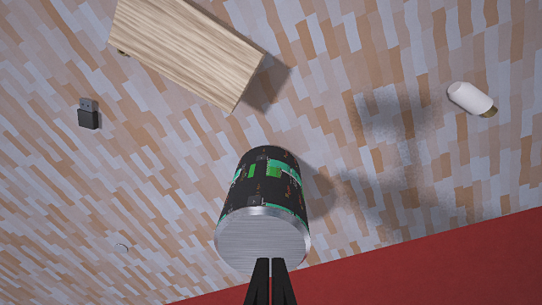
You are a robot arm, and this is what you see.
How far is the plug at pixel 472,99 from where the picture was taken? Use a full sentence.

The camera is separated from the plug at pixel 472,99 by 20.1 cm.

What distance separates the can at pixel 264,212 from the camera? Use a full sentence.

The estimated depth of the can at pixel 264,212 from the camera is 15.2 cm.

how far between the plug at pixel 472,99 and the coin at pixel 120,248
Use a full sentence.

The plug at pixel 472,99 and the coin at pixel 120,248 sit about 46.8 cm from each other.

